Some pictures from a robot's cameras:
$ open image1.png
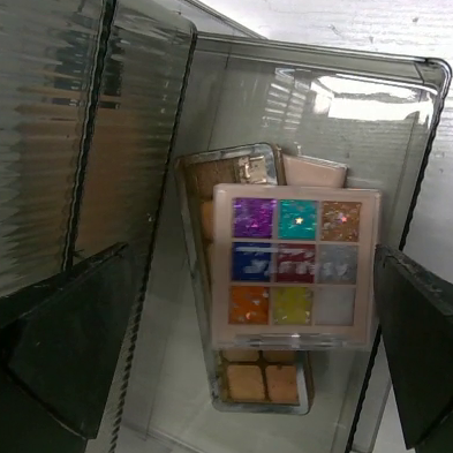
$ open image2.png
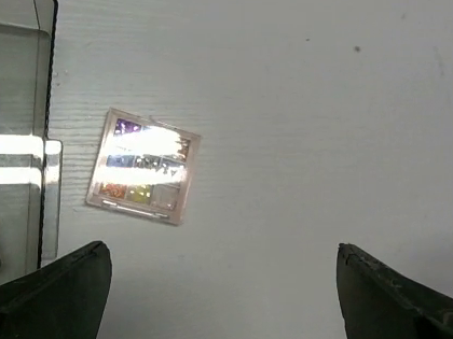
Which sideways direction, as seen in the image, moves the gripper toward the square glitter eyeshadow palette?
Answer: left
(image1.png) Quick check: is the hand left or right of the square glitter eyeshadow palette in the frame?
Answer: left
